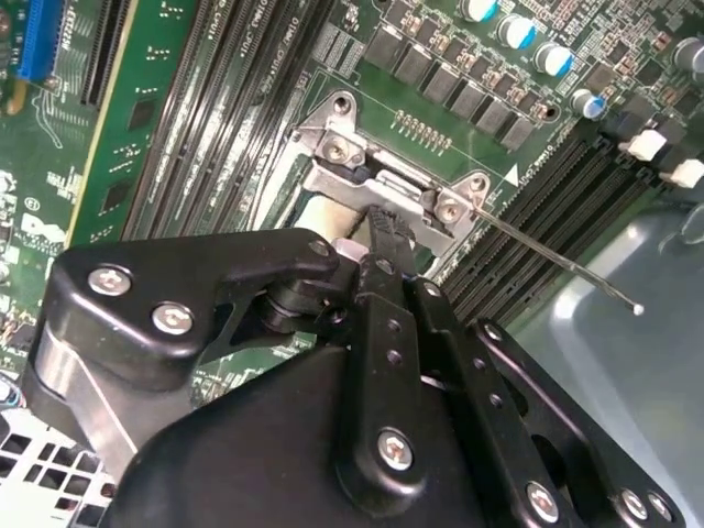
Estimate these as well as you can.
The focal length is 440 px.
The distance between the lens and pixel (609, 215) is 16.2 centimeters.
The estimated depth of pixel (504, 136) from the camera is 14.1 centimeters.
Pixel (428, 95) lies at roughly 13.3 centimeters from the camera.
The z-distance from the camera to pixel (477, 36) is 13.0 centimeters.
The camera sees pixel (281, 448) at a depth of 6.1 centimeters.
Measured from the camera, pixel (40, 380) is 7.3 centimeters away.
